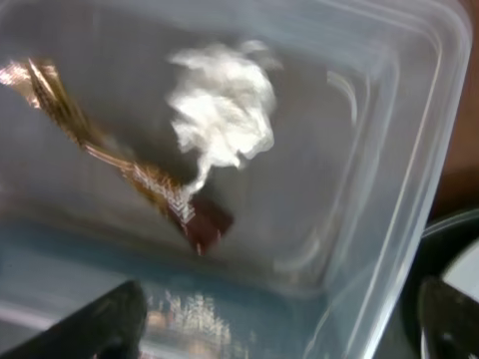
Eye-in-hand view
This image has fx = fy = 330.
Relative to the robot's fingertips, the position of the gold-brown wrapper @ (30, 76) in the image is higher.
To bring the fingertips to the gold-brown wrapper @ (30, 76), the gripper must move 7 inches to the left, 2 inches up and 6 inches forward.
